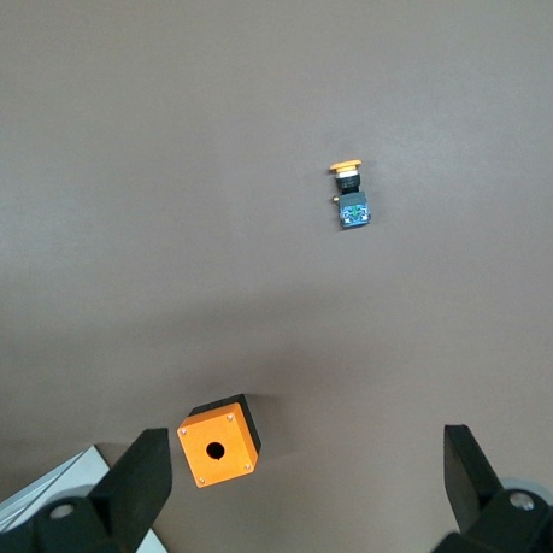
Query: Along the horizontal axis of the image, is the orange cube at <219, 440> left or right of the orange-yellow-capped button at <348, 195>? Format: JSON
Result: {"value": "left"}
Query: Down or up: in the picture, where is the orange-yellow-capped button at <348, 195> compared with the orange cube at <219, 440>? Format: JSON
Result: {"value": "up"}
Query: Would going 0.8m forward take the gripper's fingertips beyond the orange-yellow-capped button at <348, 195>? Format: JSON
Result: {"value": true}
